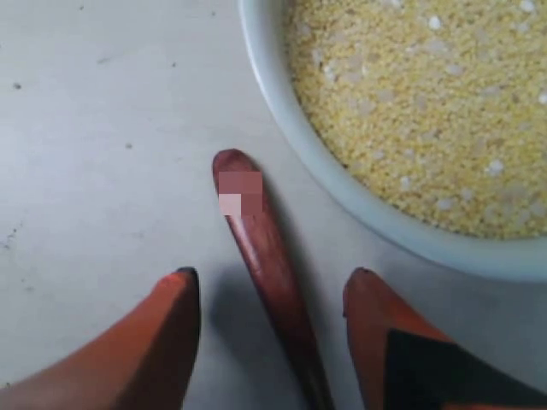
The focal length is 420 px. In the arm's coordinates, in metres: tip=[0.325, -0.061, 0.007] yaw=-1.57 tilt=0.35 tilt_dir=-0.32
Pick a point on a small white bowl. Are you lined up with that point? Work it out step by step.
Small white bowl: pixel (519, 260)
Where the gripper would land: (277, 295)
Gap right in the image ≈ 0.044 m
Gap up in the image ≈ 0.018 m
Image right, in the arm's axes = (cos(yaw), sin(yaw)) = (cos(-1.57), sin(-1.57)) = (0.001, -1.000)
Image up, in the arm's axes = (-sin(yaw), cos(yaw)) = (1.000, 0.001)
Move = gap right · image right + gap up · image up = 0.044 · (0.001, -1.000) + 0.018 · (1.000, 0.001) = (0.018, -0.044) m
New position = tip + move = (0.325, -0.061) + (0.018, -0.044) = (0.343, -0.105) m
Length of the move = √(0.018² + (-0.044)²) = 0.048 m
Lined up (within 0.02 m)? 0.048 ≥ 0.02, so no
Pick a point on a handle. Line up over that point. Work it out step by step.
Handle: pixel (255, 232)
Where the gripper would land: (277, 295)
Gap right in the image ≈ -0.007 m
Gap up in the image ≈ 0.018 m
Image right, in the arm's axes = (cos(yaw), sin(yaw)) = (cos(-1.57), sin(-1.57)) = (0.001, -1.000)
Image up, in the arm's axes = (-sin(yaw), cos(yaw)) = (1.000, 0.001)
Move = gap right · image right + gap up · image up = -0.007 · (0.001, -1.000) + 0.018 · (1.000, 0.001) = (0.018, 0.007) m
New position = tip + move = (0.325, -0.061) + (0.018, 0.007) = (0.343, -0.054) m
Length of the move = √(0.018² + 0.007²) = 0.019 m
Lined up before moving (within 0.02 m)? 0.019 < 0.02, so yes
